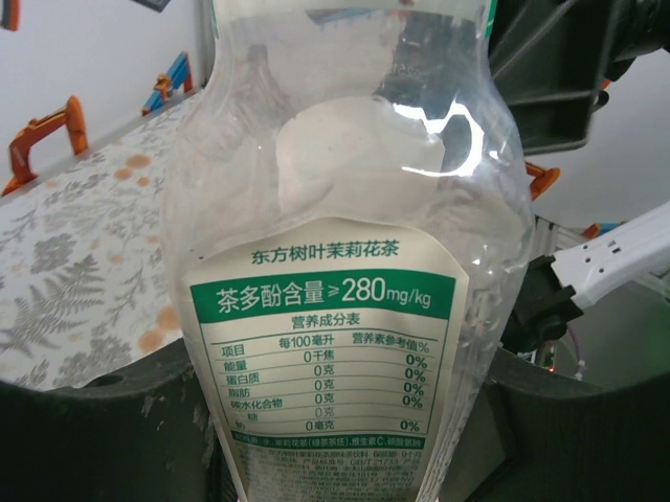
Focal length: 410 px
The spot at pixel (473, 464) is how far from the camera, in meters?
0.077m
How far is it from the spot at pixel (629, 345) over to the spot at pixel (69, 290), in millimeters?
827mm
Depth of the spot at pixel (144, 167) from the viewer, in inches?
28.0in
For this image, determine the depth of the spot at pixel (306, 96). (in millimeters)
67mm
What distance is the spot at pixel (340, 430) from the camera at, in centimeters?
7.9cm
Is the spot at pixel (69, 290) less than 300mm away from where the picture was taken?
nope
